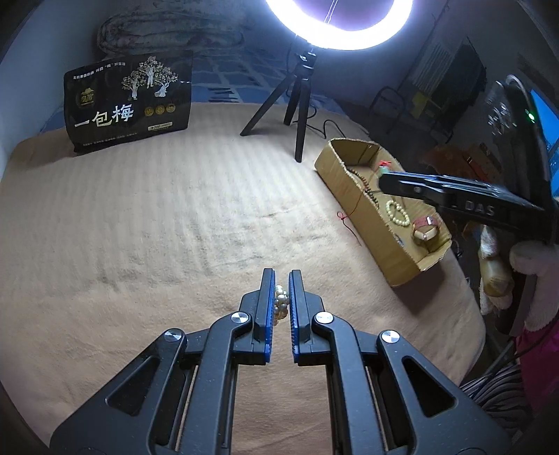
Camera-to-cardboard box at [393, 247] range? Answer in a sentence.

The depth is 10 inches.

